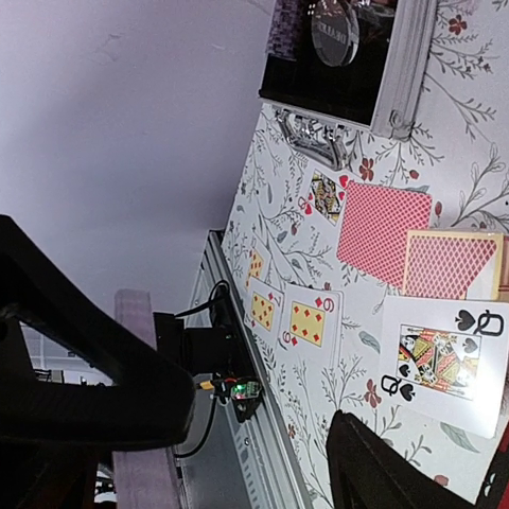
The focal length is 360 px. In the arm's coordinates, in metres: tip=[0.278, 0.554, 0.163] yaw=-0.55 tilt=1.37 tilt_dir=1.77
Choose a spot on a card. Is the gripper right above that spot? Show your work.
Card: pixel (443, 360)
Where the gripper would land: (476, 387)
Gap right in the picture: about -0.019 m
Gap up in the picture: about 0.015 m
Picture right, in the arm's axes = (cos(yaw), sin(yaw)) = (cos(-0.55), sin(-0.55)) = (0.853, -0.523)
Picture up, in the arm's axes = (-sin(yaw), cos(yaw)) = (0.523, 0.853)
Move = gap right * picture right + gap up * picture up = -0.019 * (0.853, -0.523) + 0.015 * (0.523, 0.853) = (-0.008, 0.023) m
Target = tip + move = (0.278, 0.554) + (-0.008, 0.023) = (0.270, 0.577) m
Distance to move = sqrt((-0.008)^2 + 0.023^2) = 0.024 m
Lined up (within 0.02 m)? 0.024 >= 0.02, so no
